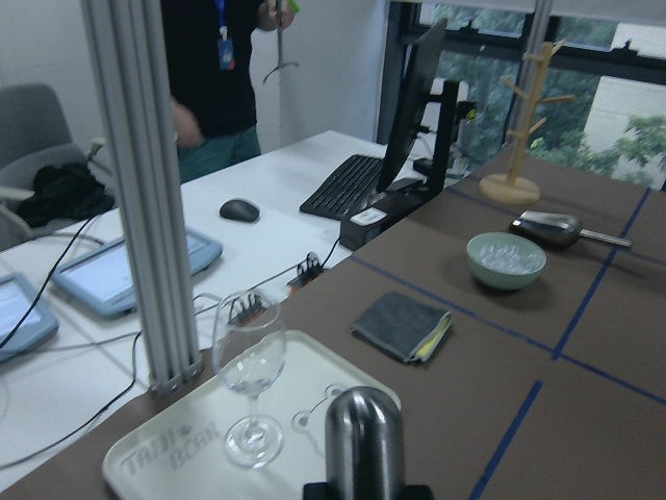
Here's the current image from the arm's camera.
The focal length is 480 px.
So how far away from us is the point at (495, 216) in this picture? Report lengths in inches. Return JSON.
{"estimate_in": 43.7}
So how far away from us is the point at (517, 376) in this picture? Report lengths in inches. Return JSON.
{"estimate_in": 27.0}
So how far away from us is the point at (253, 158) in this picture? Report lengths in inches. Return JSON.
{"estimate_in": 64.3}
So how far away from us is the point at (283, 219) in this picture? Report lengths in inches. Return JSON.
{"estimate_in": 50.4}
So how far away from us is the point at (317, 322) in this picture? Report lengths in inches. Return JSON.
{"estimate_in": 30.3}
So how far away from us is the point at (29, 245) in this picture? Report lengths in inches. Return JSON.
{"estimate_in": 44.2}
